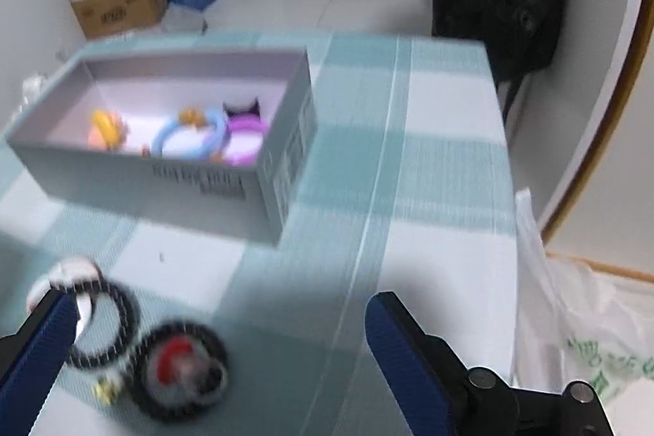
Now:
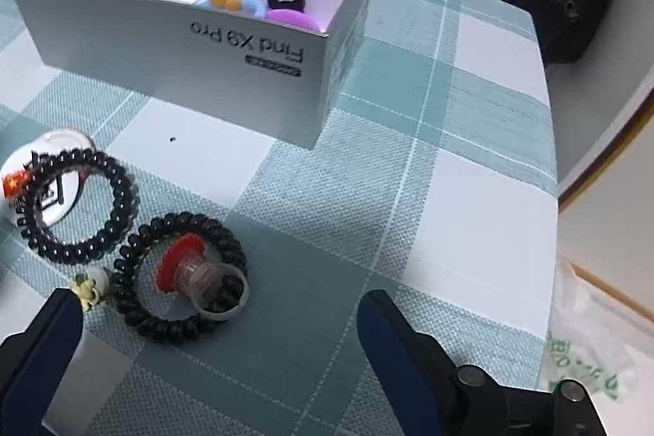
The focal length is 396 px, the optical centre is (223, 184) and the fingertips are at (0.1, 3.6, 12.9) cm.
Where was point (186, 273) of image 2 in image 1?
[179, 368]
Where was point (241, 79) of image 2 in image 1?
[202, 204]
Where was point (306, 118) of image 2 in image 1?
[263, 225]
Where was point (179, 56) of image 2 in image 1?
[151, 190]
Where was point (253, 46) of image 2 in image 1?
[203, 180]
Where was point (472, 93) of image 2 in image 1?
[424, 154]
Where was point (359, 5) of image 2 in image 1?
[297, 109]
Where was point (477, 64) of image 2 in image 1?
[428, 122]
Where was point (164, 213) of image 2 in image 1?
[160, 323]
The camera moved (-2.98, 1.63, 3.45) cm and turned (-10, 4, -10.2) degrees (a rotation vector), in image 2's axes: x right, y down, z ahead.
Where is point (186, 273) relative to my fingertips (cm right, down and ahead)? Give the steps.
Same point in image 1: (179, 368)
Lens distortion: too large to triangulate
Depth ≈ 13.2 cm
Right of the camera = (x − centre x) × depth ÷ focal length = (186 − 223) × 13.2 ÷ 396 = -1.2 cm
Down from the camera = (y − centre y) × depth ÷ focal length = (273 − 184) × 13.2 ÷ 396 = 3.0 cm
From the fingertips = (right, down, depth) − fingertips = (-1.2, 3.0, 13.2) − (0.1, 3.6, 12.9) = (-1.3, -0.6, 0.3) cm
Between the fingers? yes
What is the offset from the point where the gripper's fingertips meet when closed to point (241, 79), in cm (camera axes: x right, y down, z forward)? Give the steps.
Same point in image 1: (202, 204)
Lens distortion: small
Corrected for the turn = (202, 204) rotated by (10, -4, 10.2) degrees = (177, 128)
Parallax in x = 177 − 241 = -64 px
Pixels from centre = 177 − 223 = -46 px
Depth = (focal length × move right − pixels from centre × move ahead) ÷ parallax = (396 × (-2.98) − (-46) × 3.45) ÷ (-64) = (-1180.08 − (-158.7)) ÷ (-64) = -1021.38 ÷ (-64) = 16.0 cm
Right of the camera = (x − centre x) × depth ÷ focal length = (241 − 223) × 16.0 ÷ 396 = 0.7 cm
Down from the camera = (y − centre y) × depth ÷ focal length = (79 − 184) × 16.0 ÷ 396 = -4.2 cm
From the fingertips = (right, down, depth) − fingertips = (0.7, -4.2, 16.0) − (0.1, 3.6, 12.9) = (0.6, -7.8, 3.1) cm
Between the fingers? no
